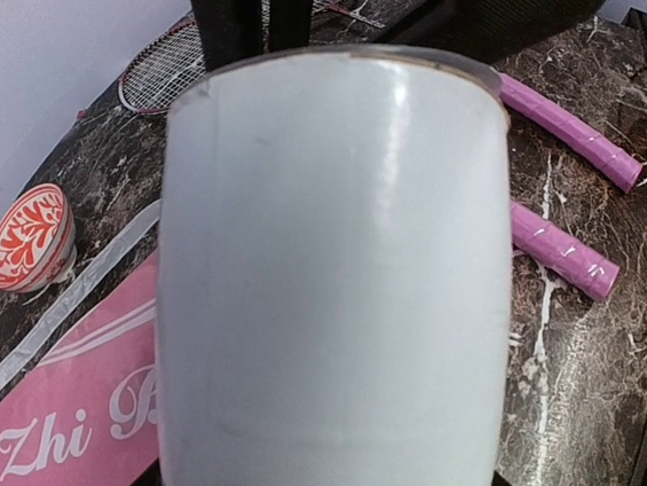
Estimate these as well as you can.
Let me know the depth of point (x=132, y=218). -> 13.7 in
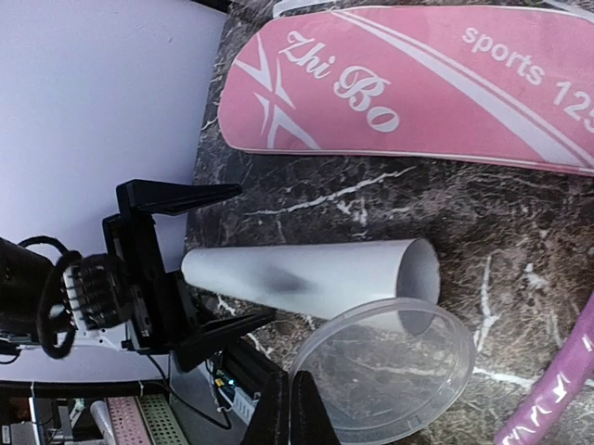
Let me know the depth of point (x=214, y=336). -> 7.9 in
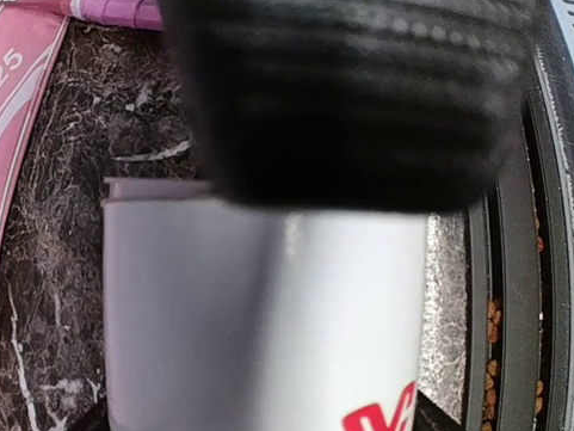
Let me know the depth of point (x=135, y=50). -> 8.7 in
